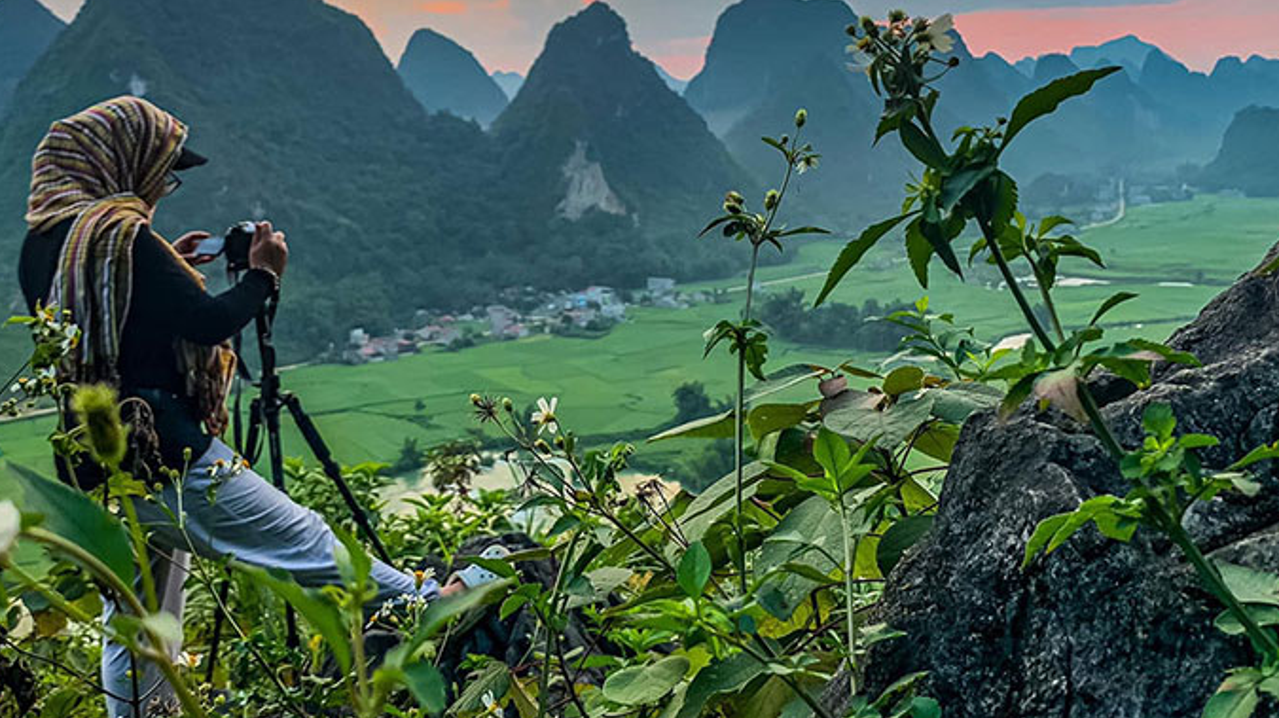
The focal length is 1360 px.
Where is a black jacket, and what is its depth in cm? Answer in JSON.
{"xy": [156, 330], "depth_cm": 351.5}
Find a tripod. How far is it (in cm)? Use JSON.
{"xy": [273, 436], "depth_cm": 354.5}
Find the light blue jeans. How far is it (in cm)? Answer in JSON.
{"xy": [226, 535], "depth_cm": 336.9}
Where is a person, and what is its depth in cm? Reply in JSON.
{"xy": [162, 359], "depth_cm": 353.0}
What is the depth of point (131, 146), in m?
3.836
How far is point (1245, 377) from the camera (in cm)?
178.3
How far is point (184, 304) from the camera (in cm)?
349.3
